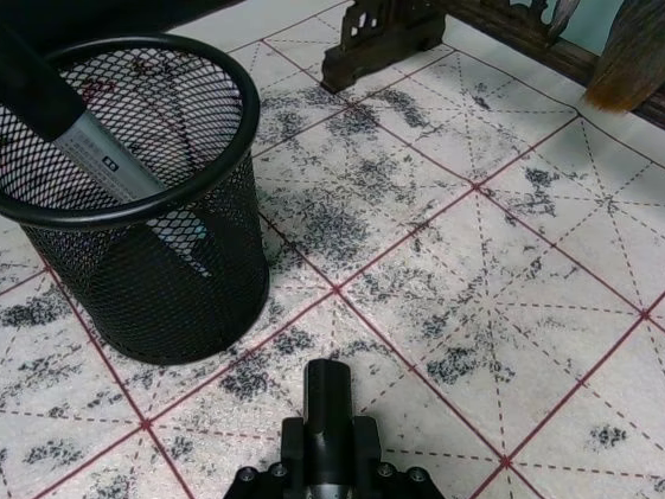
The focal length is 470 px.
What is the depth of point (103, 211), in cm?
11.8
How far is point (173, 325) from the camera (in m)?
0.176
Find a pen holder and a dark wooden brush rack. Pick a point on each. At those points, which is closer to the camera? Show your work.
Pen holder: pixel (165, 269), depth ≈ 14.9 cm
Dark wooden brush rack: pixel (382, 30), depth ≈ 29.2 cm
Compare the depths: 14.9 < 29.2
Closer to the camera: pen holder
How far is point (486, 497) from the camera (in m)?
0.170
